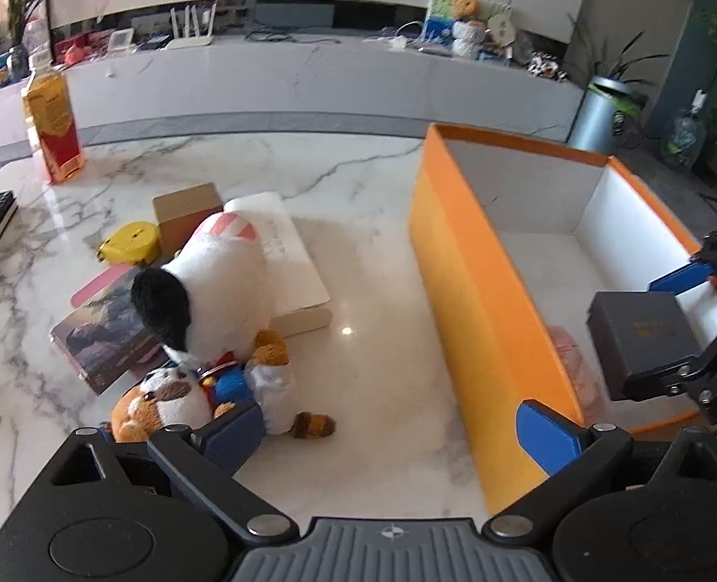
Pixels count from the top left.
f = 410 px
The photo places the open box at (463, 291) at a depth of 27.4 centimeters.
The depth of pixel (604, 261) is 39.3 centimeters.
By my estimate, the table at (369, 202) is 44.3 centimeters from the camera.
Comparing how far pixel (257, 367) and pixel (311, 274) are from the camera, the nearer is pixel (257, 367).
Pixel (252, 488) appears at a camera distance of 22.3 centimeters.
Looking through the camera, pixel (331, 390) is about 27.7 centimeters away.
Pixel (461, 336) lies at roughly 27.5 centimeters from the camera.
